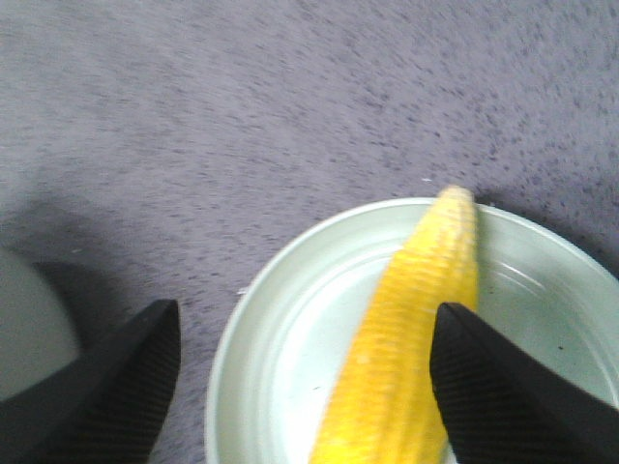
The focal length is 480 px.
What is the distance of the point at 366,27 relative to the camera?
0.979 ft

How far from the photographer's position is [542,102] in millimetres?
243

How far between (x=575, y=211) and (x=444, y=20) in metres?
0.13

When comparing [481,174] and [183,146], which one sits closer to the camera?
[481,174]

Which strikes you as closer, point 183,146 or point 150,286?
point 150,286

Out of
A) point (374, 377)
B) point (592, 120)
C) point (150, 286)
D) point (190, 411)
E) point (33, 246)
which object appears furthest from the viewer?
point (33, 246)

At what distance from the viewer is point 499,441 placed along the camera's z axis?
8.7 centimetres

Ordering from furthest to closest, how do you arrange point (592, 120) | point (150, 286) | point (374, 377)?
1. point (150, 286)
2. point (592, 120)
3. point (374, 377)

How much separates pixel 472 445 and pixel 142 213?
269mm

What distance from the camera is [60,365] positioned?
272 mm

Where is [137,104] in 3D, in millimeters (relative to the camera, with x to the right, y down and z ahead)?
(-126, -83, 355)

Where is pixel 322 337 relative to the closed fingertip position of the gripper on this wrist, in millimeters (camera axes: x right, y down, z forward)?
(7, 30, 119)

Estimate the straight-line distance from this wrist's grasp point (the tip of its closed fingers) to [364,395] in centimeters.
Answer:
7.7

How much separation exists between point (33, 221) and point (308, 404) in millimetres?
252

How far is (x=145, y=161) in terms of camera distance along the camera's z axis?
334 mm

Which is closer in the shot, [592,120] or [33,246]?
[592,120]

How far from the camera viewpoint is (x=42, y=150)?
1.241 feet

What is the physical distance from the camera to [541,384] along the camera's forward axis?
0.08 m

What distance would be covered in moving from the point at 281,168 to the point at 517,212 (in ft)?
0.44

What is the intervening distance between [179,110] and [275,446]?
225 mm

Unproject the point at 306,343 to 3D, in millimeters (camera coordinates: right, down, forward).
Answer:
(-1, 64, 241)

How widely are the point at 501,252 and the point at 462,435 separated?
0.12 meters

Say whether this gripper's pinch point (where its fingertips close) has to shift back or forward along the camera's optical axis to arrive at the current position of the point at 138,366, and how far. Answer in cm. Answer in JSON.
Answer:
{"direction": "back", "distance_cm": 2.7}

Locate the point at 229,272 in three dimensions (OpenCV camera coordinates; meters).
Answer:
(-0.047, 0.033, 0.282)

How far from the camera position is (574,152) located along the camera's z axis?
0.23 m

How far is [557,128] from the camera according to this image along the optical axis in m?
0.24

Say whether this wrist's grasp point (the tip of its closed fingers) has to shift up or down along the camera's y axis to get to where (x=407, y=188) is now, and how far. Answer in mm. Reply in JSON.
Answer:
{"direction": "up", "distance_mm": 45}
